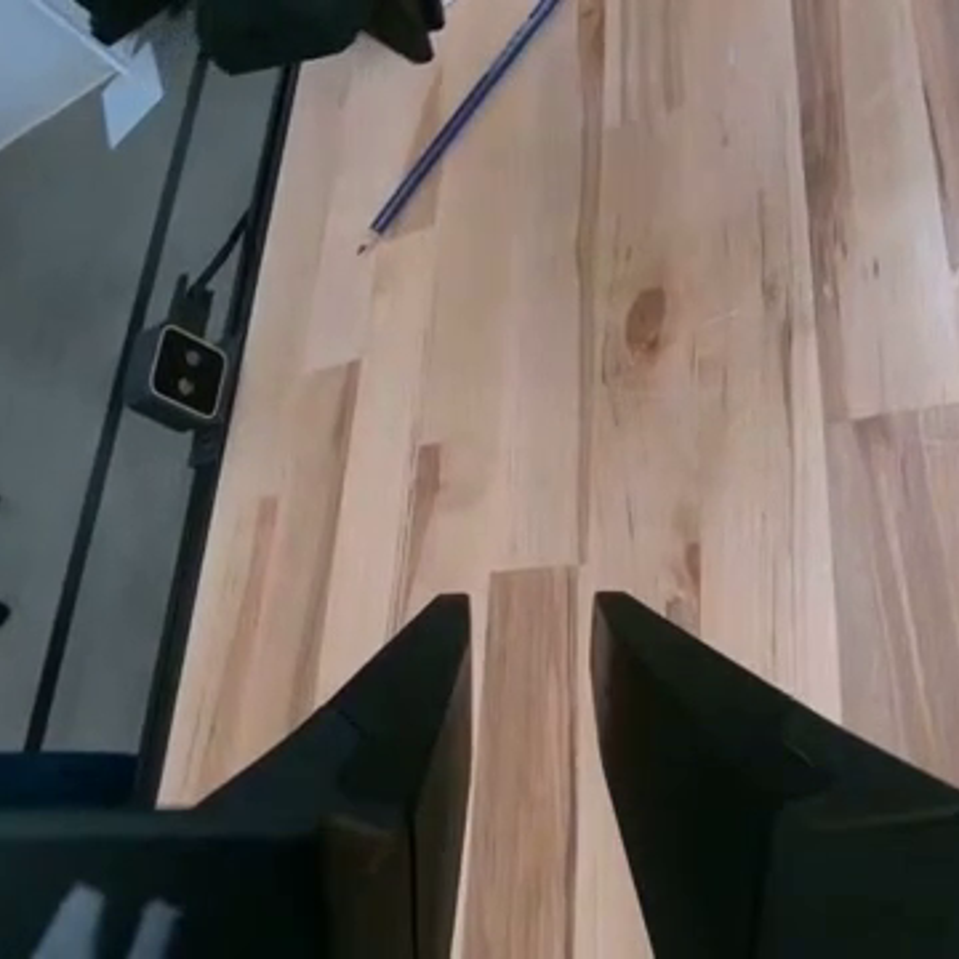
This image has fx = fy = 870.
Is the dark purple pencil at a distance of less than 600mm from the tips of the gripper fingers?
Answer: Yes.
